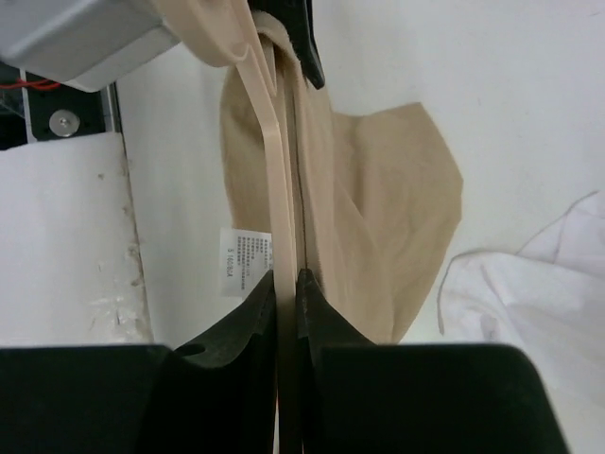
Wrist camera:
Q: In this picture, how far from the camera is the white care label at pixel x=234, y=257?
A: 39.6 centimetres
Q: In three-dimensional space, how far apart are the white care label at pixel x=234, y=257 and the spot at x=344, y=136?
A: 18.5 centimetres
Q: whats closer to the camera the spot at x=568, y=227 or the spot at x=99, y=60
A: the spot at x=99, y=60
Q: is the spot at x=77, y=215 behind the spot at x=430, y=46 depth-wise
Return a boolean.
A: false
Q: How far does the camera sit from the spot at x=574, y=72?
A: 48.9 centimetres
